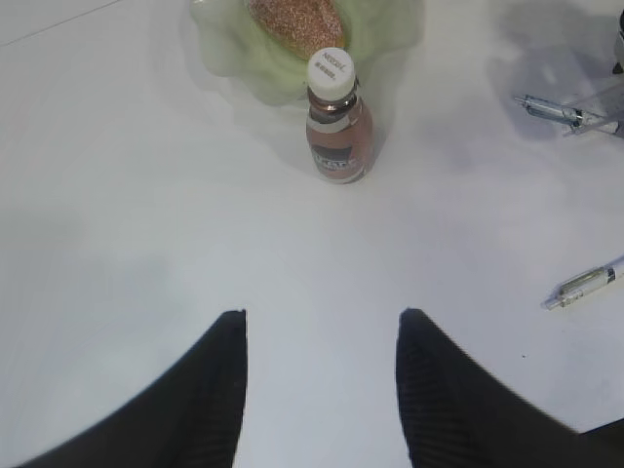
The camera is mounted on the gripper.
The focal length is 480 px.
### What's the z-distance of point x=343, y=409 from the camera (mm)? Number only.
417

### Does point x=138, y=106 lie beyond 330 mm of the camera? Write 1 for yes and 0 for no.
1

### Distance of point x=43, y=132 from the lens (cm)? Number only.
52.5

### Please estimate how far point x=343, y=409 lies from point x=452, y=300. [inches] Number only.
5.3

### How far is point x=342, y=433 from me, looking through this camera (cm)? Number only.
41.2

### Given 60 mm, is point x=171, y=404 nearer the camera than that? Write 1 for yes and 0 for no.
0

